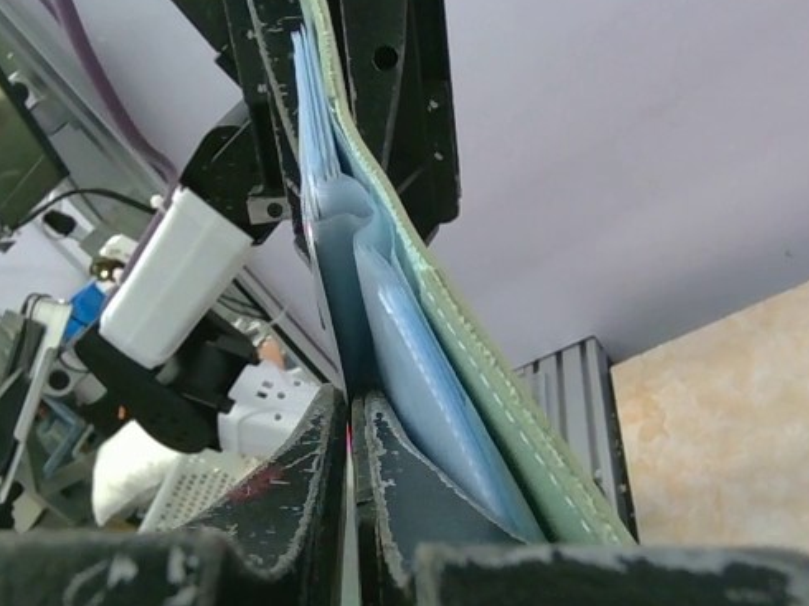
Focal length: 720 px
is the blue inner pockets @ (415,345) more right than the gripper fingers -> yes
